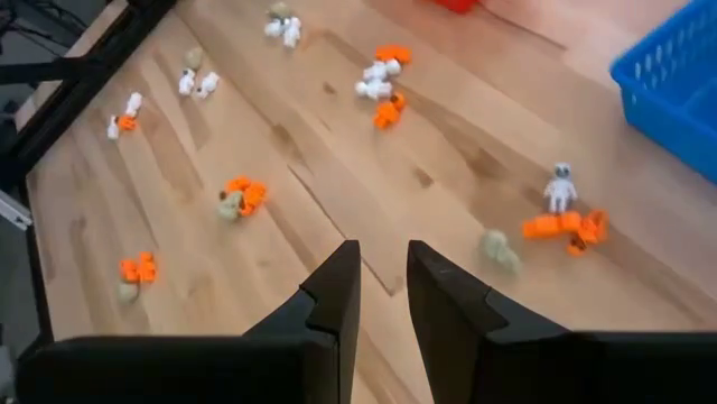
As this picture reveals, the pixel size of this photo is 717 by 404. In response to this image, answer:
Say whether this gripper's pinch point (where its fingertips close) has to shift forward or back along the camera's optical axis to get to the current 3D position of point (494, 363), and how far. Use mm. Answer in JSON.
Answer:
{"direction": "back", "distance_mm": 52}

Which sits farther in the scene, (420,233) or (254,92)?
(254,92)

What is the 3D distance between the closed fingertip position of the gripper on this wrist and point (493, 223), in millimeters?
179

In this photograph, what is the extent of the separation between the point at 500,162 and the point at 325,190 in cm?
15.1

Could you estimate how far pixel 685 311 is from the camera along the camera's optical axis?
20.5 centimetres

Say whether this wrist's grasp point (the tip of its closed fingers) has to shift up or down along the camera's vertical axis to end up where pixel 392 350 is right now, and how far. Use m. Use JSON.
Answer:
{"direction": "down", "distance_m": 0.092}

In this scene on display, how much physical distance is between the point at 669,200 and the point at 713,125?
0.054 m

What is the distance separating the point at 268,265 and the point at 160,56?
39.6 centimetres

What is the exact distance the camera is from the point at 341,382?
6.4 centimetres

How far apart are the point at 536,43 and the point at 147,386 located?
0.338 m

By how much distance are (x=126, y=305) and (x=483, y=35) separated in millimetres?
459

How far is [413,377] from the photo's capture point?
25.6 cm

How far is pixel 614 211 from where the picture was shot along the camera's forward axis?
234 mm

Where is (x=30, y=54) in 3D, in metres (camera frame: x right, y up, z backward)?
(-1.410, 0.633, -1.568)

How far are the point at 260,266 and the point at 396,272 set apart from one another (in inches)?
5.27

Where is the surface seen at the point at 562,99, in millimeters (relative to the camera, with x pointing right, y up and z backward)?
(154, 75, -269)

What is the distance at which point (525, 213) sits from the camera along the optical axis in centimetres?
25.7

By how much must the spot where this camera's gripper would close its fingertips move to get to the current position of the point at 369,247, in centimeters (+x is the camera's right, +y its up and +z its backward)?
(0.0, -2.0, -19.2)

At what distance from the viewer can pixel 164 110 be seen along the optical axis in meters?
0.489

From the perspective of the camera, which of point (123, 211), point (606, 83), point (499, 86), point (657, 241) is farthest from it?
point (123, 211)

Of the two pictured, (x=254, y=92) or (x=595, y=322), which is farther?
(x=254, y=92)

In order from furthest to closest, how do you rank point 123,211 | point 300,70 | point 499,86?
point 123,211 > point 300,70 > point 499,86

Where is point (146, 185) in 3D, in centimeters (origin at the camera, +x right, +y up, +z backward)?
(-26.3, 1.9, -45.5)

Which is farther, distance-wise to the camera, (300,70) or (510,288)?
(300,70)

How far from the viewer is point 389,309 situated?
0.913 ft

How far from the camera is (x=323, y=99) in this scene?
37.2cm

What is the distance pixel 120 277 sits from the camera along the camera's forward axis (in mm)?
422
